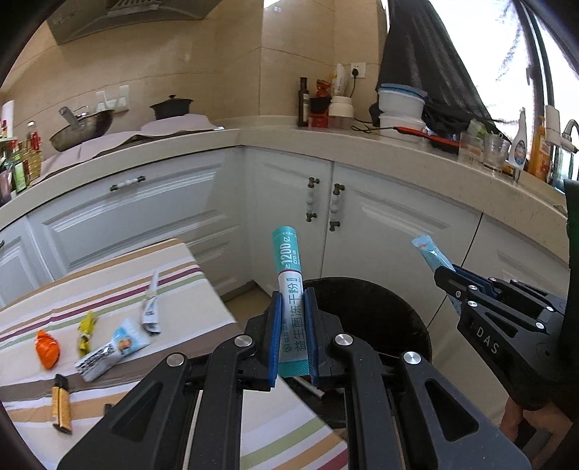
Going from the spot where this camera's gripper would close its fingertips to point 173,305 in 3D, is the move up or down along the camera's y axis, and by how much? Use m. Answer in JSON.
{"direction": "down", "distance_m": 0.045}

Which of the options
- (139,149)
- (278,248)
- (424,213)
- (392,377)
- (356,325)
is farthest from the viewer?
(139,149)

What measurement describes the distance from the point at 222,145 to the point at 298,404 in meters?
0.732

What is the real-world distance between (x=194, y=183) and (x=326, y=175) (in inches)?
17.41

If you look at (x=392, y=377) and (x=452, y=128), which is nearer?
(x=392, y=377)

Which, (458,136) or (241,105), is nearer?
(458,136)

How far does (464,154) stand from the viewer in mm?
461

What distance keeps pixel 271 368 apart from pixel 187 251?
13.39 inches

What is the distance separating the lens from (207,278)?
87.9 cm

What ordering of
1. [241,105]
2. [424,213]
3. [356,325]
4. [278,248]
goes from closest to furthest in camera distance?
[278,248], [424,213], [356,325], [241,105]

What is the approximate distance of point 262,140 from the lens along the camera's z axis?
61.3 centimetres

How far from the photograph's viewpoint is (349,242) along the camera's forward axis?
531mm

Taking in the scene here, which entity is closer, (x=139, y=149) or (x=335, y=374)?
(x=335, y=374)

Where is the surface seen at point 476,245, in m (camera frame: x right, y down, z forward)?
(0.327, 0.004, 0.294)

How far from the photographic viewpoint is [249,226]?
2.893 ft

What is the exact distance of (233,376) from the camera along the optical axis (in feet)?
0.188

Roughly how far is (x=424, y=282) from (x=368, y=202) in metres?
0.212

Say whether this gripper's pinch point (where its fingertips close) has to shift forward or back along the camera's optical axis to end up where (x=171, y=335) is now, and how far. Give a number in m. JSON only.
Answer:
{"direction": "forward", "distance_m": 0.078}

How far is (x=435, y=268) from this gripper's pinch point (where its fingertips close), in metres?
0.133

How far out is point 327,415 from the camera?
12.21 inches

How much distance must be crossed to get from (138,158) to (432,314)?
86.3 cm

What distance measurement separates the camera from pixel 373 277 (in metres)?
0.508

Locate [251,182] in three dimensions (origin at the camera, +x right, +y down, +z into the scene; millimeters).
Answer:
(-149, -219, 769)

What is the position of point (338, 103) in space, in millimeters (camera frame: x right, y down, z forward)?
(191, -578, 775)

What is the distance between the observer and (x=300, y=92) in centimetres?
80.1

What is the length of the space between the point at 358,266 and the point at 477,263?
11.55 inches

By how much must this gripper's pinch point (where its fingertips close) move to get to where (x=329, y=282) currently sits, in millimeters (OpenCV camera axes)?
(69, 39, 273)
